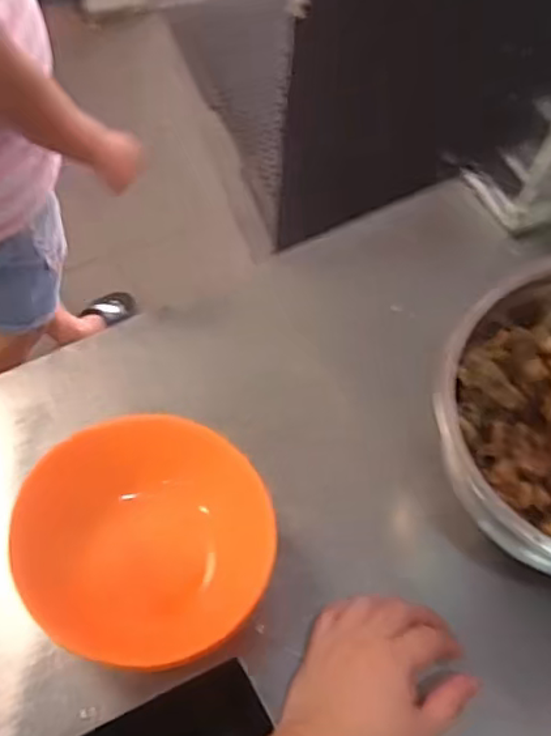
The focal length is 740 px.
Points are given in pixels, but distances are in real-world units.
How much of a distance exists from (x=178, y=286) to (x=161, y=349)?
6.774ft

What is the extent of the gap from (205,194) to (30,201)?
4.232ft

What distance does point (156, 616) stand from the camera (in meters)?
0.46

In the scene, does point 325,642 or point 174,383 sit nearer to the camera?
point 325,642

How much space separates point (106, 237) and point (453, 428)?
2157mm

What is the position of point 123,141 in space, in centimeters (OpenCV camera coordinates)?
(-27.0, -37.7, 136.6)

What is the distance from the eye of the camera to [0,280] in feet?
4.72

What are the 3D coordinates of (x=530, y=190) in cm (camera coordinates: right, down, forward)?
(21.2, -14.1, 70.0)

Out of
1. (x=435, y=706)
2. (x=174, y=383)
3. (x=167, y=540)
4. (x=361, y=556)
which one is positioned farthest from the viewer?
(x=174, y=383)

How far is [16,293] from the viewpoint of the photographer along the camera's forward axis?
1481mm

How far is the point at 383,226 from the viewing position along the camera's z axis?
727 mm

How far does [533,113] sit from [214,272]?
2.09 m

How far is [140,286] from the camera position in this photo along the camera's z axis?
2.58 meters

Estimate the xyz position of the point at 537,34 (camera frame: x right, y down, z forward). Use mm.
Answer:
(193, -241, 652)

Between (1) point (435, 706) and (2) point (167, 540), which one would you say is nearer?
(1) point (435, 706)

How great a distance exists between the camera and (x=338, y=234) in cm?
71.2

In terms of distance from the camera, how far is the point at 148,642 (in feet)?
1.45

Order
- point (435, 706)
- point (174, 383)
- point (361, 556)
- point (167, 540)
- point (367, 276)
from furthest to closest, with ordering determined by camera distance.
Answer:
point (367, 276) > point (174, 383) > point (361, 556) > point (167, 540) > point (435, 706)

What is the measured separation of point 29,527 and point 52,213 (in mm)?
1120

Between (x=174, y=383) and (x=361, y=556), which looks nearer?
(x=361, y=556)

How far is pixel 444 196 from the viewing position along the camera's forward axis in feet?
2.48

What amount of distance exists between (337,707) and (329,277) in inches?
14.80

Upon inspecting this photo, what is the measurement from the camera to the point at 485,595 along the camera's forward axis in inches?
20.68
